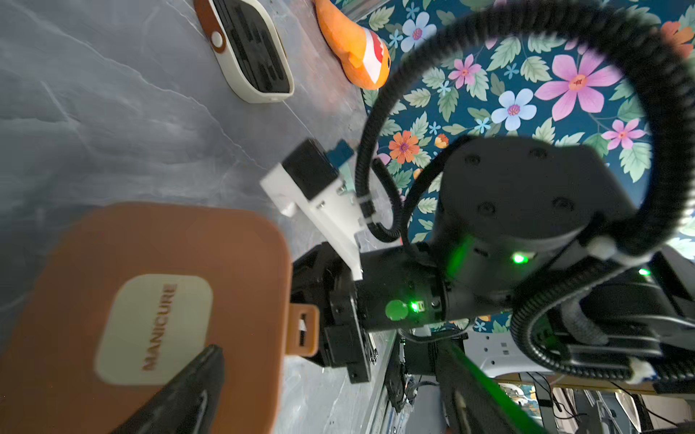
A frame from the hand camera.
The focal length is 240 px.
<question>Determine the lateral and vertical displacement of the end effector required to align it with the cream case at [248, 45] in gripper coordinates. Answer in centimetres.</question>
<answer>Left: 9.7 cm, up: 12.8 cm.</answer>
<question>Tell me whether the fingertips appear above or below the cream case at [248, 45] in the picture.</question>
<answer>Below.</answer>
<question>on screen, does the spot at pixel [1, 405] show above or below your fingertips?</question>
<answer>Below.</answer>
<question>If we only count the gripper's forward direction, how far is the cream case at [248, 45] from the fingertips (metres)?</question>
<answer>~0.260 m.</answer>
